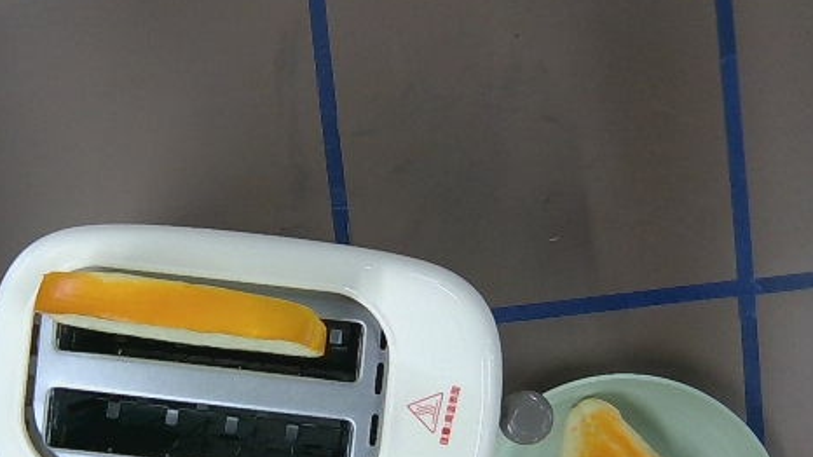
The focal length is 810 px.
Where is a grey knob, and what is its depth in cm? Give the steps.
Pixel: (526, 419)
Opposite edges: (527, 391), (527, 443)
Size in the image = 443 - 391 = 52 px
True size ~ 2.4 cm
Distance from the camera = focal length * true size / size in the image = 810 * 2.4 / 52 = 37.4 cm
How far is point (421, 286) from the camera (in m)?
0.335
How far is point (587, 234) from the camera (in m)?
0.492
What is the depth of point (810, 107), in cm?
48.0
